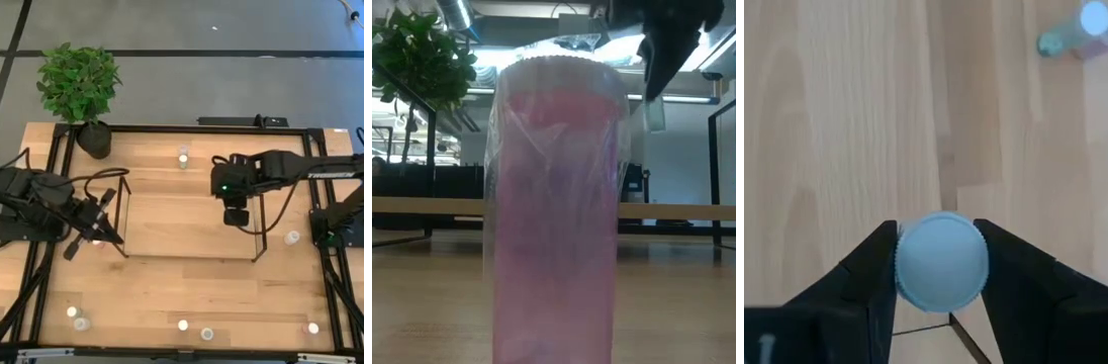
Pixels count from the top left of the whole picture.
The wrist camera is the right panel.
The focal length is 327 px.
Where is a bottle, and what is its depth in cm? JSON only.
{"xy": [941, 260], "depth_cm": 8.3}
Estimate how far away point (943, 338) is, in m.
0.288
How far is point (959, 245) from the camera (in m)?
0.083
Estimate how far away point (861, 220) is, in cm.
23.8
